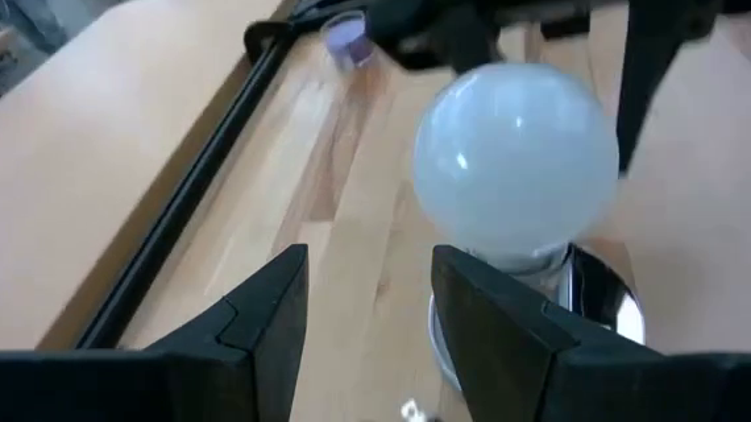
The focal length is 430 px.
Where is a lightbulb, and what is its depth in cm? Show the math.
Position in the image: (515, 144)
Edges: (414, 160), (617, 160)
Apparent span = 617 - 414 = 203 px
Real span ≈ 6.2 cm
Depth = focal length * real span / apparent span = 430 * 6.2 / 203 = 13.1 cm
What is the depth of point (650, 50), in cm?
16.9
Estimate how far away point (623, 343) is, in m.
0.06
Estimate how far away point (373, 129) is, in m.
0.38
